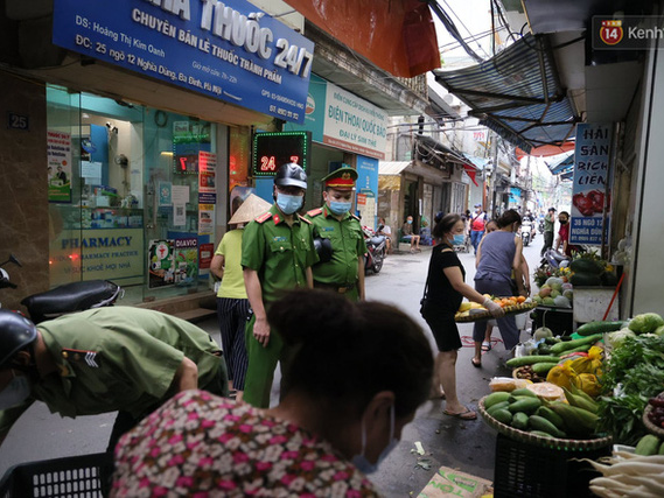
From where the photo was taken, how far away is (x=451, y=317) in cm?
415

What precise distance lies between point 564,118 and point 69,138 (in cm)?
867

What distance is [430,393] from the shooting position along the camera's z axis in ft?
3.60

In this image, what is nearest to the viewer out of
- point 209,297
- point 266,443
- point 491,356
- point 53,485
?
point 266,443

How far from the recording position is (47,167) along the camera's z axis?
217 inches

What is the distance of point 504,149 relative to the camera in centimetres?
3161

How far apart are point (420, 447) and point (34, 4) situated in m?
5.72

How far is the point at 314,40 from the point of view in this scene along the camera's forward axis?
932cm

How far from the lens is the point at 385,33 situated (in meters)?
4.77

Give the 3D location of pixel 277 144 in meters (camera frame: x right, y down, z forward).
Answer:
(-0.88, -1.68, 7.66)

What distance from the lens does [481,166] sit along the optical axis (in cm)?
2359

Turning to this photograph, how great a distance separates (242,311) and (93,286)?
154cm

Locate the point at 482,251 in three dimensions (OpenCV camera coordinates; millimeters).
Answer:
(1850, 29, 5801)

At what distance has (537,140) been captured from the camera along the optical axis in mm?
11884

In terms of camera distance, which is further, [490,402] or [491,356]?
[491,356]

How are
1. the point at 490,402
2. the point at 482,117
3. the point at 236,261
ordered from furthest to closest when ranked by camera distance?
the point at 482,117 → the point at 236,261 → the point at 490,402

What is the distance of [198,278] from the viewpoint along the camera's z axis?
7.88 metres

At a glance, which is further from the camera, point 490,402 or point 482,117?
point 482,117

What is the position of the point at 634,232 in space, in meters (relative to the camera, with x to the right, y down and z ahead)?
(2.84, -0.15, 4.41)

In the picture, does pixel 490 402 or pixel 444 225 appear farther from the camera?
pixel 444 225

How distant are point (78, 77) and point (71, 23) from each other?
128 cm

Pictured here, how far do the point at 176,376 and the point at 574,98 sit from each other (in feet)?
27.1

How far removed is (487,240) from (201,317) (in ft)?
14.0
